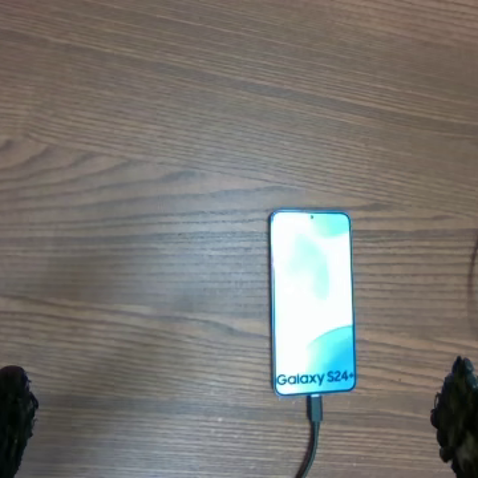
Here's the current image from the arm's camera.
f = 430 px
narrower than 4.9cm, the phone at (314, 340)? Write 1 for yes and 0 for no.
0

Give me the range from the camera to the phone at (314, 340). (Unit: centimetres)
37.1

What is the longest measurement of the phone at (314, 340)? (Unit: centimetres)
15.6

